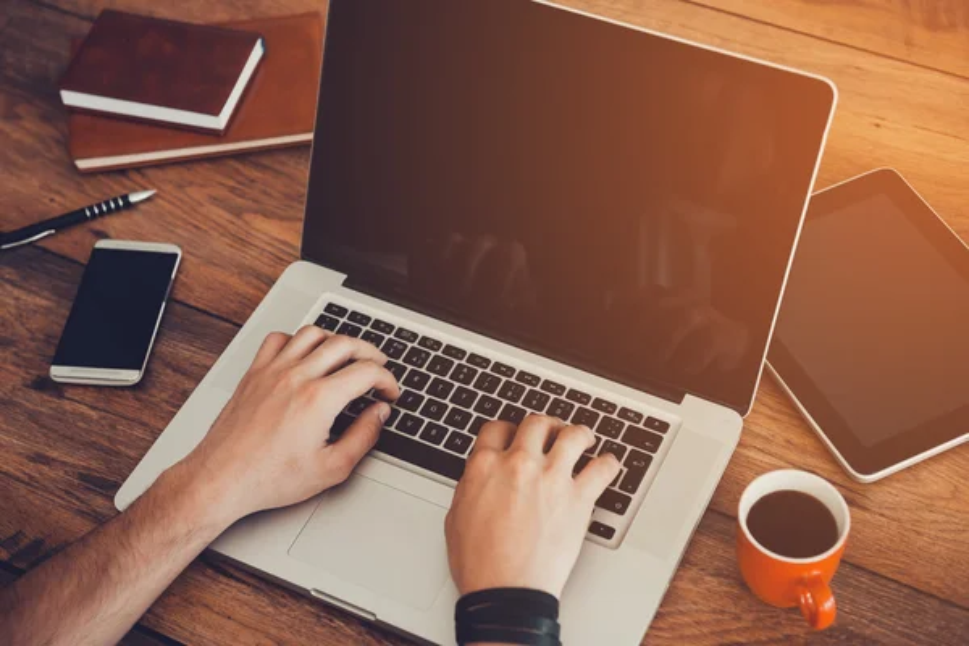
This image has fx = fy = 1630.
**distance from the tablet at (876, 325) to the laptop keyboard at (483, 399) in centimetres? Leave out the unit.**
27.8

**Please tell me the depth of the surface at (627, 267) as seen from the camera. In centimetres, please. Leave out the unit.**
109.0

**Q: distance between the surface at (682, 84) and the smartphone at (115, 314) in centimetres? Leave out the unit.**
44.6

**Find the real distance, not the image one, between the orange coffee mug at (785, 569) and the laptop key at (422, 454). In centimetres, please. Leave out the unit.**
25.5

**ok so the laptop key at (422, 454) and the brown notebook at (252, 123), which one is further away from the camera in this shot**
brown notebook

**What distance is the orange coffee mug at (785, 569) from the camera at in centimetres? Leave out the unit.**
98.9

